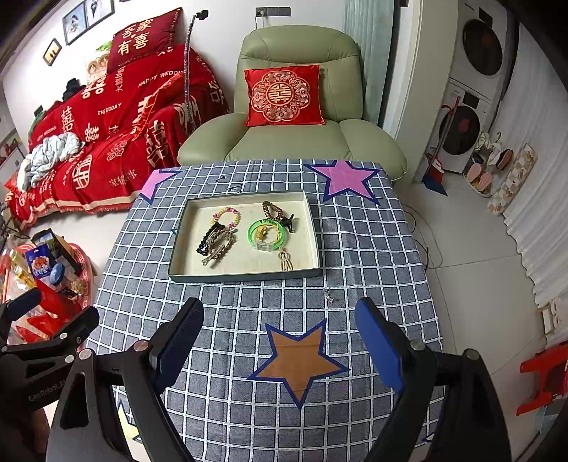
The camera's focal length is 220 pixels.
Measured from the camera, the point at x=138, y=310 is 36.9 cm away.
Comparing the point at x=197, y=87 and the point at x=370, y=220, the more distant object is the point at x=197, y=87.
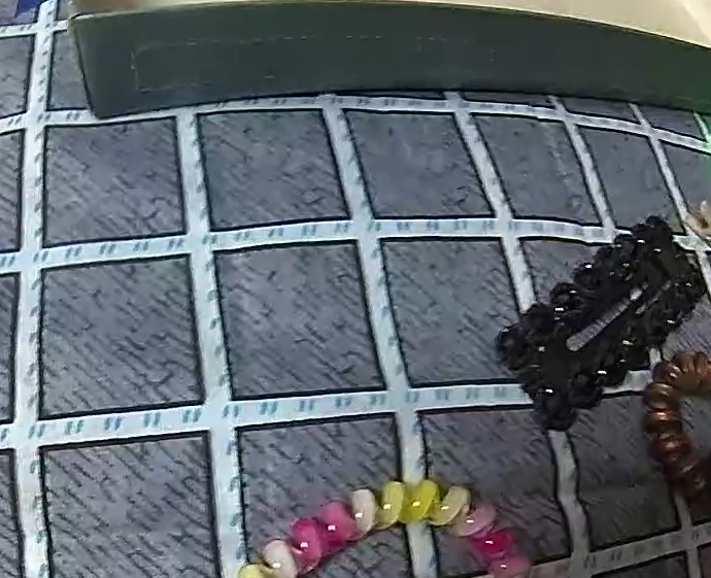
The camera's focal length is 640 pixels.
Measured from the camera, the point at x=108, y=547 is 10.7 cm away.
Comparing the point at x=427, y=131 and the point at x=614, y=430, the more distant object is the point at x=427, y=131.
